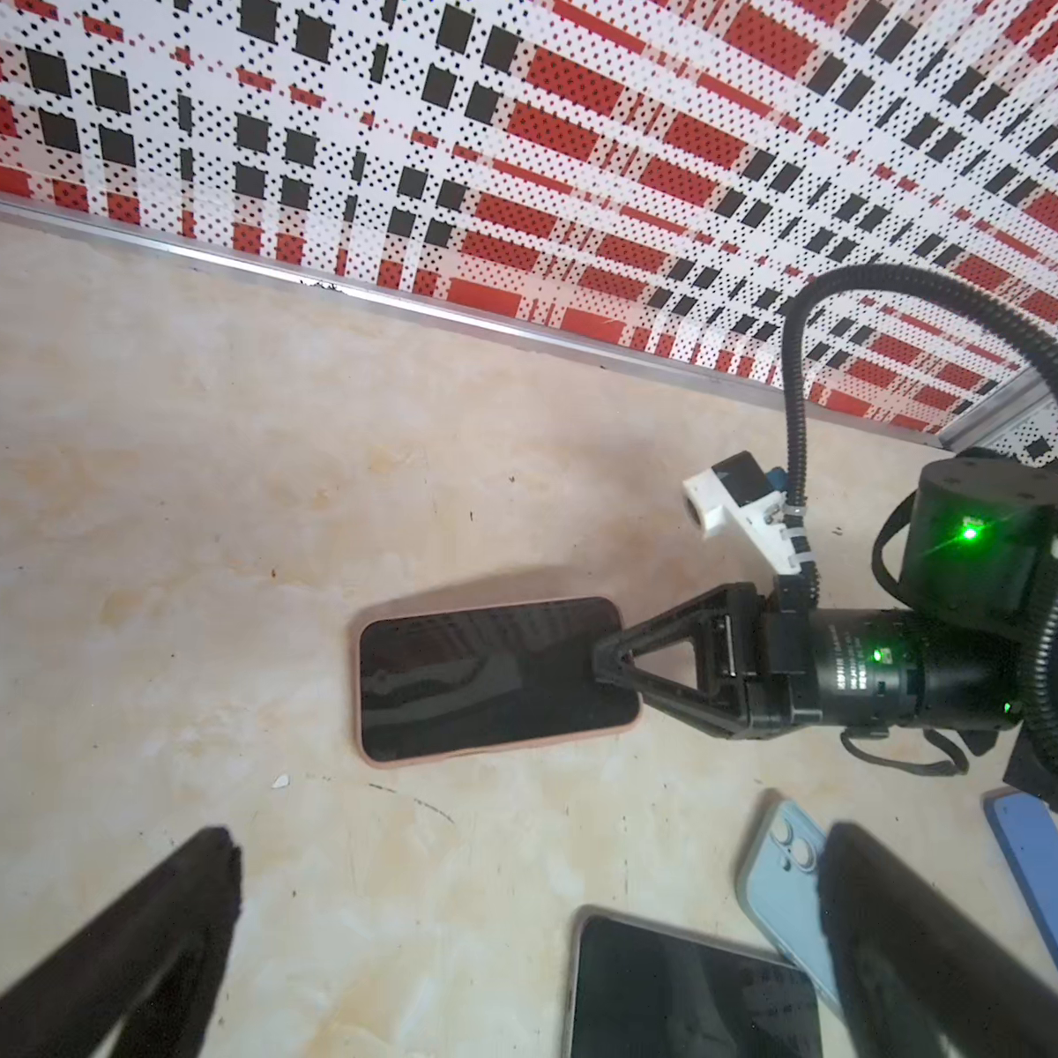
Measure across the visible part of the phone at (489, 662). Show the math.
Actual span ≈ 7.8 cm
Edge pixels: (482, 608), (501, 748)
Apparent span = √((501 − 482)² + (748 − 608)²) = 141 px
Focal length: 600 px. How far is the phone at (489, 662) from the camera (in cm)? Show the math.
Depth = focal length × actual span ÷ apparent span = 600 × 7.8 ÷ 141 = 33.2 cm
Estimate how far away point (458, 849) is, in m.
0.298
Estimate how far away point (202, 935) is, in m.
0.085
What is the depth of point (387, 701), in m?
0.310
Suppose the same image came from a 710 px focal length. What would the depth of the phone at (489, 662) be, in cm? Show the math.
Depth = focal length × actual span ÷ apparent span = 710 × 7.8 ÷ 141 = 39.3 cm
